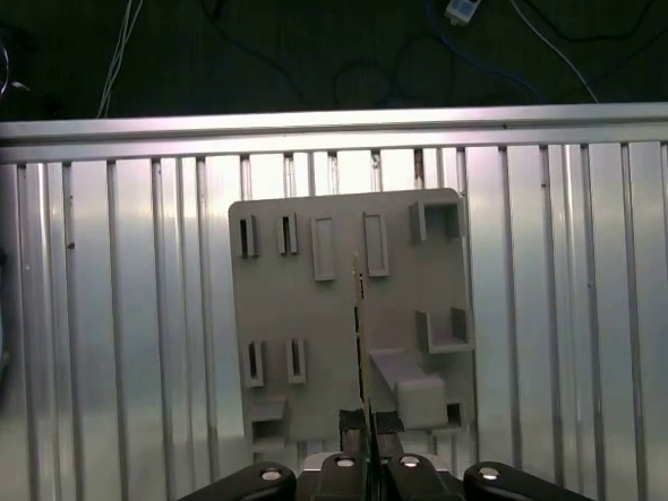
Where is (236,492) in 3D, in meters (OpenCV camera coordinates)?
(-0.021, 0.053, 0.097)

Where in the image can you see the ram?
[359,322]

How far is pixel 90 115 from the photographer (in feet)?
4.095

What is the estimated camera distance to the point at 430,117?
415 millimetres

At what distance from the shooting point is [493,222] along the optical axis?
41.4cm

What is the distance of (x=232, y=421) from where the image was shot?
40.1 centimetres

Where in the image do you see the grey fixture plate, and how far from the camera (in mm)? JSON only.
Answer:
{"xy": [309, 310], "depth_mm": 398}

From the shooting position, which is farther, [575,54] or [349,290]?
[575,54]

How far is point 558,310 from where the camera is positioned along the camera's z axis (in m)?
0.412

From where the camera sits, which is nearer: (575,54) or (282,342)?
(282,342)

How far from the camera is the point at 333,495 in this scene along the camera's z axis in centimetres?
9.4

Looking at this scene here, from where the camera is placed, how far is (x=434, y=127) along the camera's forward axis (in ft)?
1.381

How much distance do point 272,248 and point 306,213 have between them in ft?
0.142

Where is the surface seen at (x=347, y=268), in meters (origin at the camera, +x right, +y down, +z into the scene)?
(0.012, 0.016, 0.395)

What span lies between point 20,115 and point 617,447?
4.957 ft

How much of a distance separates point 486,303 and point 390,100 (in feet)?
3.216

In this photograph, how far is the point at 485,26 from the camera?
128.4cm

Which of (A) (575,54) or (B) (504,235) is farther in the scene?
(A) (575,54)

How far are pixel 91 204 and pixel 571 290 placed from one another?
448 millimetres
